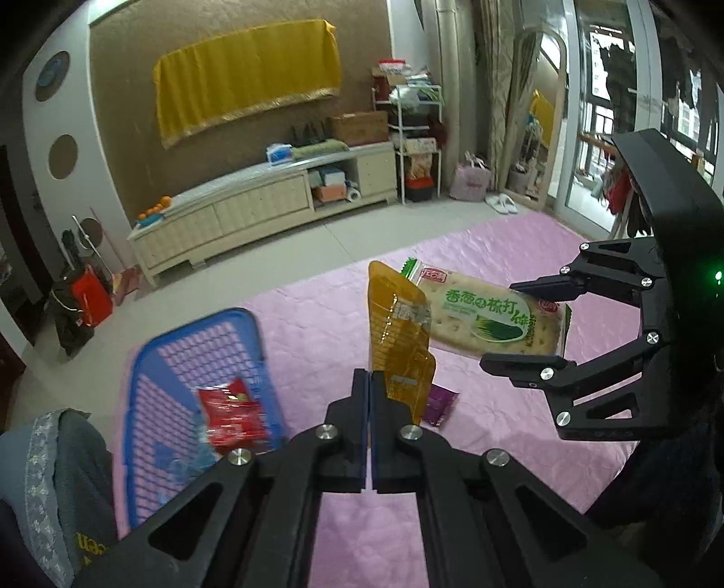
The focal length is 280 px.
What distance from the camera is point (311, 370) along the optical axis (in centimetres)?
36.6

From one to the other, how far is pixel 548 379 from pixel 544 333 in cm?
4.9

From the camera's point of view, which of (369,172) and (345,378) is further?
(369,172)

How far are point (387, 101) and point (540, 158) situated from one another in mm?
1749

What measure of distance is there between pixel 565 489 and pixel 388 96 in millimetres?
1889

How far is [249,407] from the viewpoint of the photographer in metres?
0.278

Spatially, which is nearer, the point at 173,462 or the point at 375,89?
the point at 173,462

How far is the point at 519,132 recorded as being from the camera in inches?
64.69

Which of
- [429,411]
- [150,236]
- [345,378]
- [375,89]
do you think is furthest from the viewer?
[375,89]

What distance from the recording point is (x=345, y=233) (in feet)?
4.924

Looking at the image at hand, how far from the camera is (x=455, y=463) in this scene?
0.206 ft

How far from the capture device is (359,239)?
1450 mm

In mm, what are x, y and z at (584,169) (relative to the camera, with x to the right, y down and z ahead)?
(2614, -1617, 2268)

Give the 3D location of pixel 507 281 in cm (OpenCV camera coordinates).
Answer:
(25.9, -4.3, 46.7)

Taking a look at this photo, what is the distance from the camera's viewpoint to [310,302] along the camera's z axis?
18.40 inches

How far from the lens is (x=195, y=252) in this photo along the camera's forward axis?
1.336 meters

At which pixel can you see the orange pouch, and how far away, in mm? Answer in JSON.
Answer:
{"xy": [398, 335], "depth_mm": 141}

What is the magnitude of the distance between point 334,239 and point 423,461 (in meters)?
1.465
